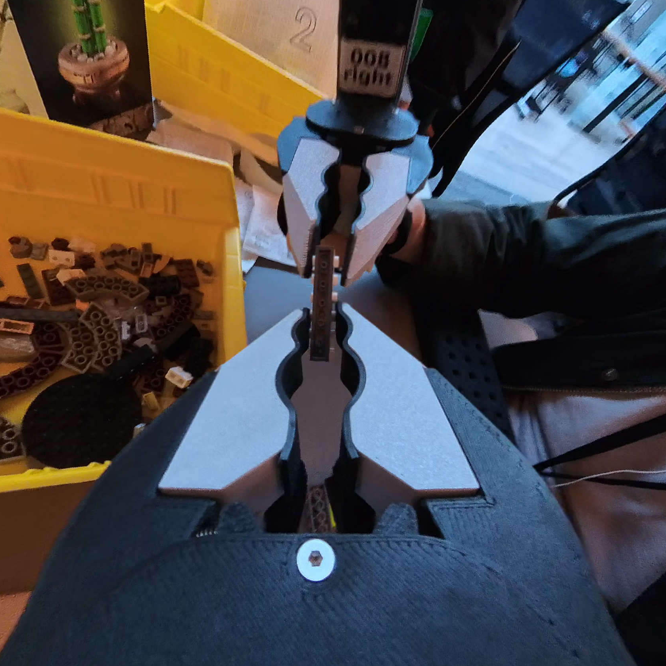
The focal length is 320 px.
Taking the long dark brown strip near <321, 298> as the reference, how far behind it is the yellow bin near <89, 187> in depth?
It's 9.6 cm farther away.
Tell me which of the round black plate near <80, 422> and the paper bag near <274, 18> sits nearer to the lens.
The round black plate, I think.
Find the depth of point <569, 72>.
355.7 cm or so.
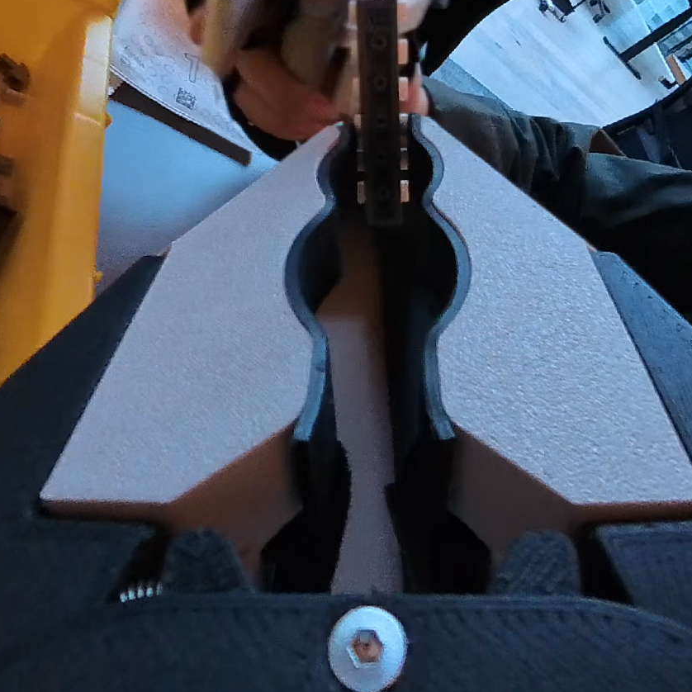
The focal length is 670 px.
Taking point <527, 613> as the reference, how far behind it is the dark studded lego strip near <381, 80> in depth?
It's 6.4 cm farther away.
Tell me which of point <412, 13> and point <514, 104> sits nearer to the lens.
Point <412, 13>, I think.
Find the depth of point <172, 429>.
7.7 cm or so.
